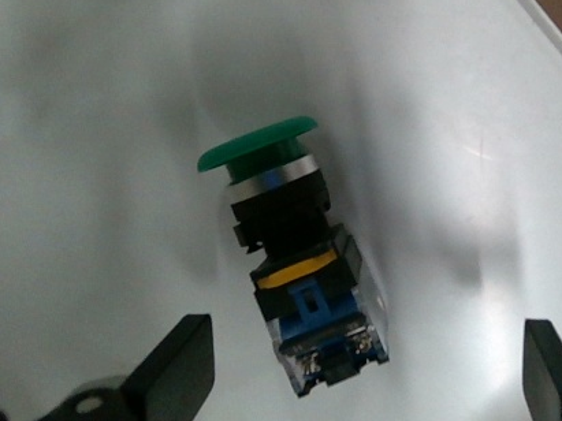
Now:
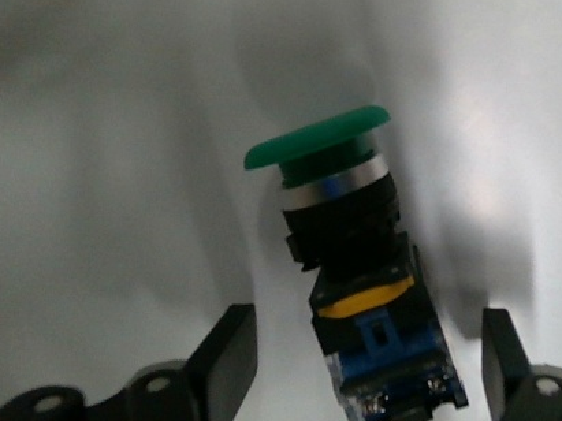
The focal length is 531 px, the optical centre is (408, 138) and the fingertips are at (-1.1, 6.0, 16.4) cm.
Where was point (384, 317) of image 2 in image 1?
[313, 286]
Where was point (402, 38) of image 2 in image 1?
[333, 60]
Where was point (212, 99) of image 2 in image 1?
[175, 116]
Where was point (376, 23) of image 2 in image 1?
[310, 49]
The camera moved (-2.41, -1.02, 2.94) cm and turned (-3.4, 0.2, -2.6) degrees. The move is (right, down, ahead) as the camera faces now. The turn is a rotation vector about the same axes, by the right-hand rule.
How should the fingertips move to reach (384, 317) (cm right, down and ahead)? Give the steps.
Same point in image 1: (313, 286)
Lens distortion: small
With the camera's turn undone = (313, 286) rotated by (3.4, -0.2, 2.6) degrees = (307, 248)
Shift in x = 307 - 384 = -77 px
Pixels from centre = 307 - 408 = -101 px
Depth = (focal length · move right - pixels from centre · move ahead) / shift = (531 · (-2.41) - (-101) · 2.94) / (-77) = (-1279.71 - (-296.94)) / (-77) = -982.77 / (-77) = 12.8 cm
Right of the camera = (x - centre x) · depth / focal length = (384 - 408) · 12.8 / 531 = -0.6 cm
Down from the camera = (y - centre y) · depth / focal length = (317 - 138) · 12.8 / 531 = 4.3 cm
Offset = (right, down, depth) - fingertips = (-0.6, 4.3, 12.8) - (-1.1, 6.0, 16.4) = (0.5, -1.7, -3.6) cm
Between the fingers? no
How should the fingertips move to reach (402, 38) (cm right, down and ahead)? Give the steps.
Same point in image 1: (333, 60)
Lens distortion: small
With the camera's turn undone = (333, 60) rotated by (3.4, -0.2, 2.6) degrees = (335, 24)
Shift in x = 335 - 402 = -67 px
Pixels from centre = 335 - 408 = -73 px
Depth = (focal length · move right - pixels from centre · move ahead) / shift = (531 · (-2.41) - (-73) · 2.94) / (-67) = (-1279.71 - (-214.62)) / (-67) = -1065.09 / (-67) = 15.9 cm
Right of the camera = (x - centre x) · depth / focal length = (402 - 408) · 15.9 / 531 = -0.2 cm
Down from the camera = (y - centre y) · depth / focal length = (38 - 138) · 15.9 / 531 = -3.0 cm
Offset = (right, down, depth) - fingertips = (-0.2, -3.0, 15.9) - (-1.1, 6.0, 16.4) = (0.9, -9.0, -0.5) cm
Between the fingers? no
